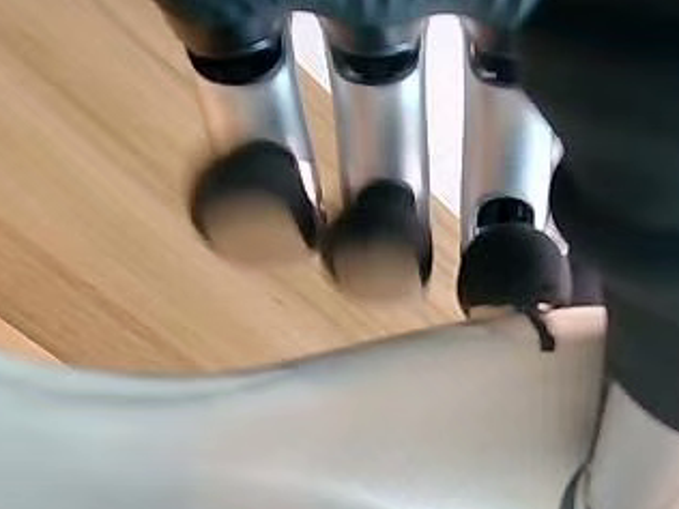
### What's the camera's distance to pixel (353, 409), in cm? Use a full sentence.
Pixel (353, 409) is at a depth of 8 centimeters.

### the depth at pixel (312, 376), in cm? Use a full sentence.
Relative to the camera, pixel (312, 376) sits at a depth of 8 centimeters.

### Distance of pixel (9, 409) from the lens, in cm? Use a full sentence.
The z-distance from the camera to pixel (9, 409) is 10 centimeters.

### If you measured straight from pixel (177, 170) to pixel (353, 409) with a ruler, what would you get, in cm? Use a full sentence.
Measured point to point, pixel (177, 170) and pixel (353, 409) are 5 centimeters apart.

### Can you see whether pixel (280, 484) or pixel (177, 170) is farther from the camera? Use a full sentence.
In terms of distance to the camera, between pixel (280, 484) and pixel (177, 170) the larger belongs to pixel (177, 170).

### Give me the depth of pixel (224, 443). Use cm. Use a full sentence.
In camera coordinates, pixel (224, 443) has a depth of 8 centimeters.

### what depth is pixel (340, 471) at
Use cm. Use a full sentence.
The camera sees pixel (340, 471) at a depth of 8 centimeters.

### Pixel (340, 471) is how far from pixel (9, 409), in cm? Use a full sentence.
The distance from pixel (9, 409) to pixel (340, 471) is 5 centimeters.

